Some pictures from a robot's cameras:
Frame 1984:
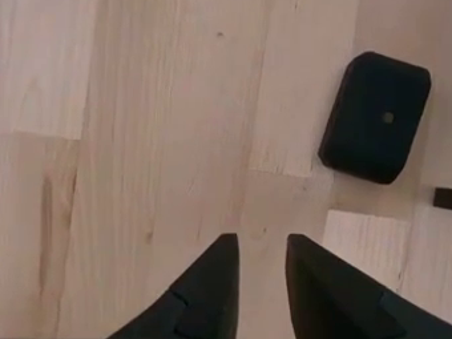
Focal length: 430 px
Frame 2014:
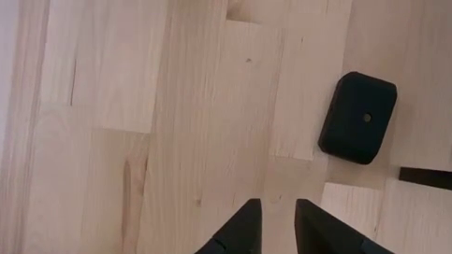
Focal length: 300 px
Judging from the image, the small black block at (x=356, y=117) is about 6 cm long.
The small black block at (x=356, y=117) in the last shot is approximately 4 cm in width.
